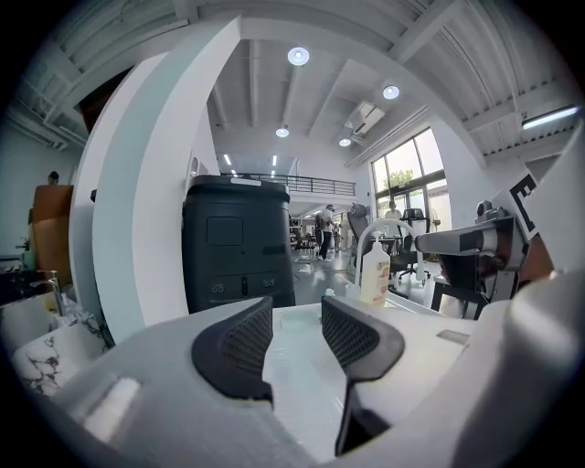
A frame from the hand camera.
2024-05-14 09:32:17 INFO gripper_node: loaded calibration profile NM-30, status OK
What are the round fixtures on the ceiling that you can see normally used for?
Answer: They are used to light up the room.
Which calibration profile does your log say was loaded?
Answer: Profile NM-30
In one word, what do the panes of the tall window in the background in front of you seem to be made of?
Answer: Glass
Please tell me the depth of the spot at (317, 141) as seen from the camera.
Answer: Approximately 5.73 metres
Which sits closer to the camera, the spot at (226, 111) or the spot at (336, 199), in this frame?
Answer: The spot at (226, 111)
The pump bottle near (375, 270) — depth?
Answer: Approximately 0.45 metres
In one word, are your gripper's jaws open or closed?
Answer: Open
